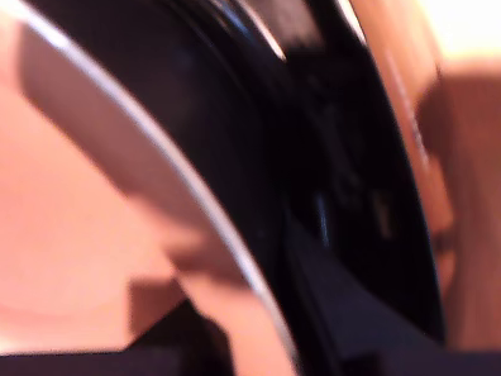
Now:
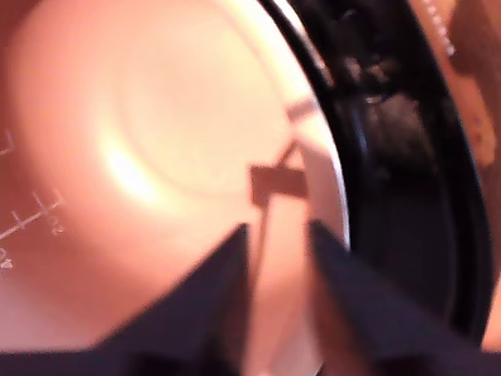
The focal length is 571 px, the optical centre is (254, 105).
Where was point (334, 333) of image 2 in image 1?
on the gripper
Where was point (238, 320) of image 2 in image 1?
on the gripper
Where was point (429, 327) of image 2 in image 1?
on the gripper
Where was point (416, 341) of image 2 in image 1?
on the gripper
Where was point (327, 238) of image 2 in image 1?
on the gripper
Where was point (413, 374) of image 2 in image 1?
on the gripper
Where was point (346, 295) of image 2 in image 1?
on the gripper
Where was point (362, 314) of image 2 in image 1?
on the gripper
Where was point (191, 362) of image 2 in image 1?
on the gripper
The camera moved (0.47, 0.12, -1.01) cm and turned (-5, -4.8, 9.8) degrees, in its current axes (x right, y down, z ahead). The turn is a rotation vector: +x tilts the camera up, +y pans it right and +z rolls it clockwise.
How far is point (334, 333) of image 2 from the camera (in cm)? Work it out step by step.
In image 1: it moves with the camera, so can't triangulate
Estimated depth ≈ 9.9 cm
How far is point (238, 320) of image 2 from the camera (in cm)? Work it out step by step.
In image 1: it moves with the camera, so can't triangulate
Estimated depth ≈ 10.7 cm
